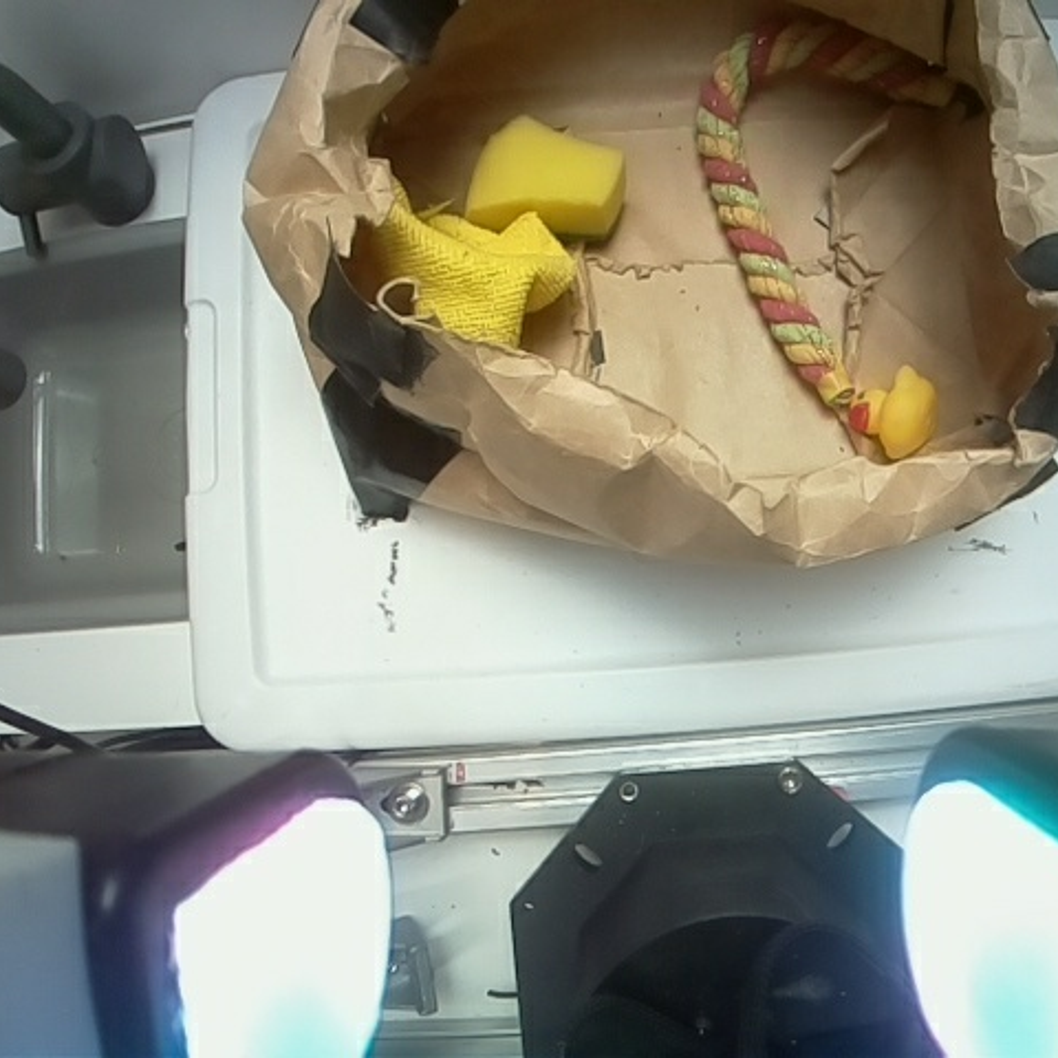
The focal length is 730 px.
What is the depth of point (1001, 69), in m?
0.20
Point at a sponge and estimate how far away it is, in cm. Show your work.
Position in the image: (547, 179)
Edges: (476, 163), (623, 200)
Apparent size = sqrt((623 - 476)^2 + (200 - 163)^2) = 152 px
True size: about 5.9 cm
Depth = focal length * true size / apparent size = 730 * 5.9 / 152 = 28.3 cm
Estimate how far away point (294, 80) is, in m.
0.20
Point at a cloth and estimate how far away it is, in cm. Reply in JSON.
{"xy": [461, 278], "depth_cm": 24.0}
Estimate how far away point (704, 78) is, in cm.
29.6
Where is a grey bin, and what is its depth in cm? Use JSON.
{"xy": [60, 439], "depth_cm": 31.9}
